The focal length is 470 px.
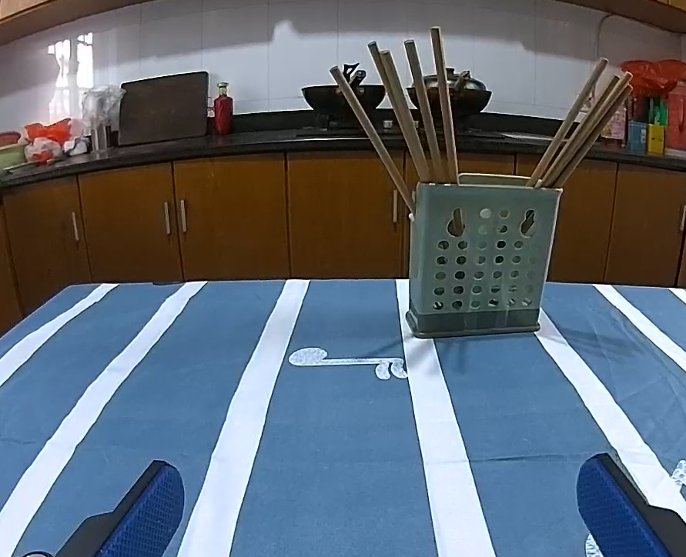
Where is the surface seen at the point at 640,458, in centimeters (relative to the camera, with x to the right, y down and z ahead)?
(19.4, 11.4, 25.0)

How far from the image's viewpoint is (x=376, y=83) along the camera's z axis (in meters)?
1.918

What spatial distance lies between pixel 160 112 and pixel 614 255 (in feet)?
6.381

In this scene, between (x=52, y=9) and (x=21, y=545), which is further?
(x=52, y=9)

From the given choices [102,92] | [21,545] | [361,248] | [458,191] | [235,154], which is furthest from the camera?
[102,92]

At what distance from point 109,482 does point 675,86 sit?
233.4cm

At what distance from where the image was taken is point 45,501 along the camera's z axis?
22.3 cm

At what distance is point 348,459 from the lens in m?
0.272

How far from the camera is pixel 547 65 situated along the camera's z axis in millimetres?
1889

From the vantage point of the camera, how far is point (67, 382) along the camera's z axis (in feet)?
1.166

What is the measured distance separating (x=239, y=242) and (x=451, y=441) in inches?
53.46

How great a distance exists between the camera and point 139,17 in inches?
70.59

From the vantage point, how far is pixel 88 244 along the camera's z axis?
60.36 inches

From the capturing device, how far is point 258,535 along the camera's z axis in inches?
8.42

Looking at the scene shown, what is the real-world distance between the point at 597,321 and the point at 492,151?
3.757 ft

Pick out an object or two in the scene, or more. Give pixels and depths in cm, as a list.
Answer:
- cutting board [162,107]: 187.9 cm
- table [351,443]: 28.8 cm
- green utensil holder [475,258]: 40.9 cm

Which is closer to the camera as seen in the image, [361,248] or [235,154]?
[235,154]

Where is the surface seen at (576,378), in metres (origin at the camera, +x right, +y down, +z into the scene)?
(0.191, 0.079, 0.351)
